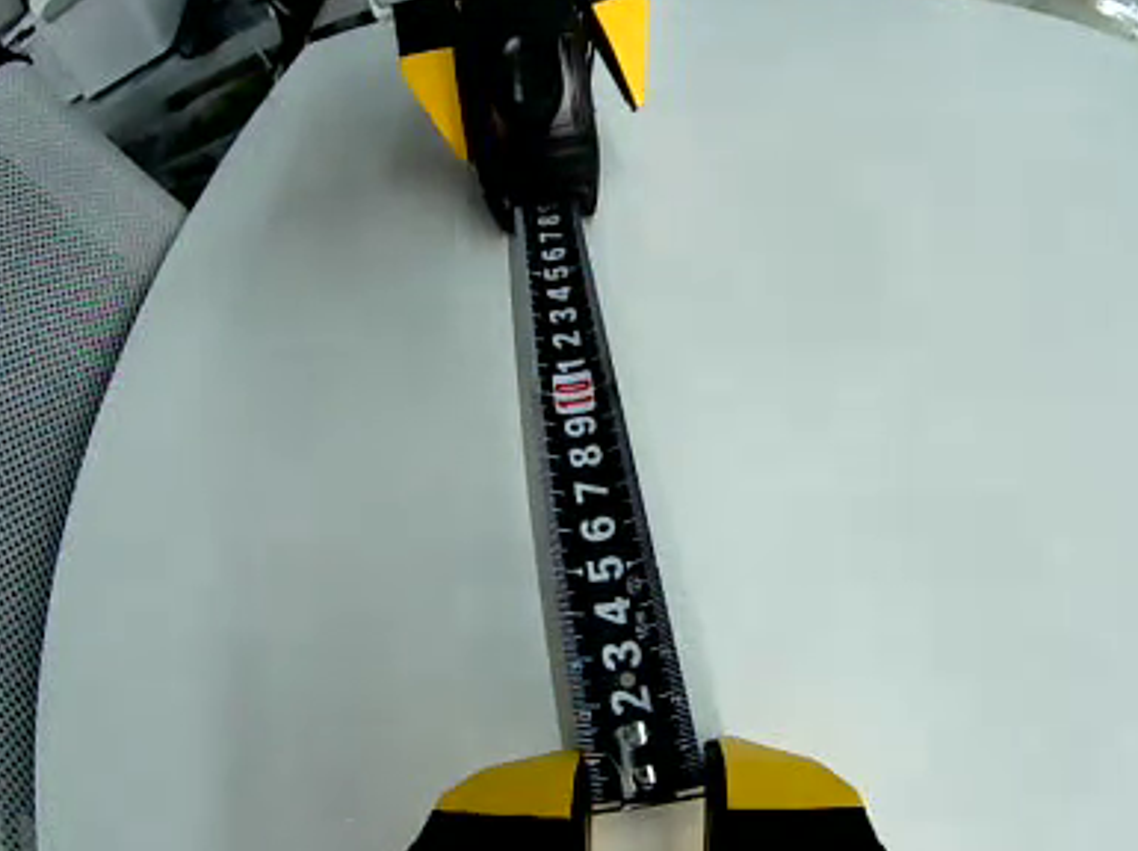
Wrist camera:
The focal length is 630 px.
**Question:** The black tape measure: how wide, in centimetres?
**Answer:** 2.4

